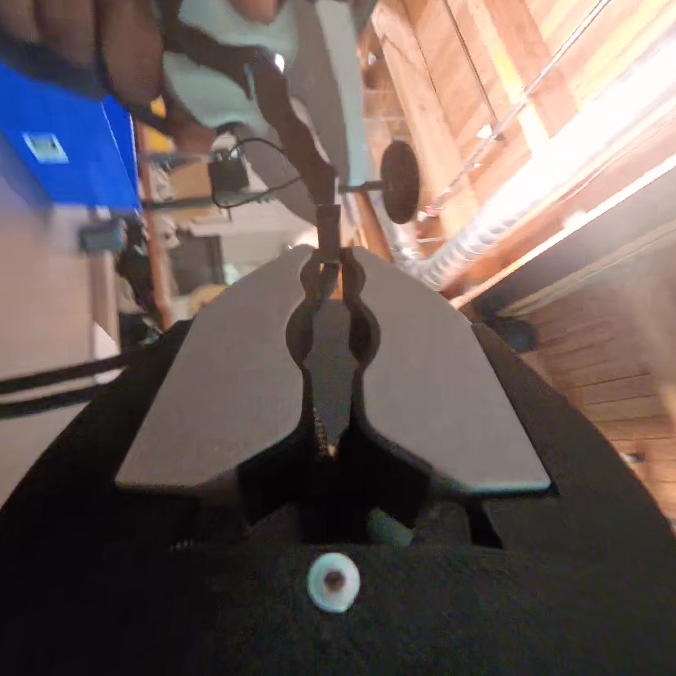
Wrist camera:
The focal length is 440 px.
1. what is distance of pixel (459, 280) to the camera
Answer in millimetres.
4232 millimetres
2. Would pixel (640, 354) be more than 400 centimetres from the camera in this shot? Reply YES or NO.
NO
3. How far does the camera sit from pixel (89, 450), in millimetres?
71 millimetres
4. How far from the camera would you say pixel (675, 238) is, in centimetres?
236.7 centimetres
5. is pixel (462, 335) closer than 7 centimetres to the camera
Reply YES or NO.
NO
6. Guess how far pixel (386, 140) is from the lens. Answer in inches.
168.1 inches
